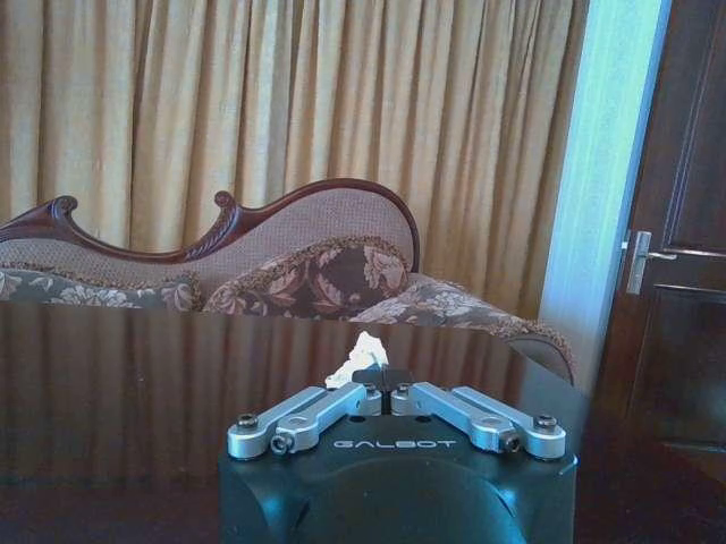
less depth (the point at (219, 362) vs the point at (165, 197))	point at (219, 362)
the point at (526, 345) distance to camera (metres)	1.07
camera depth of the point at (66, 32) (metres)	1.98
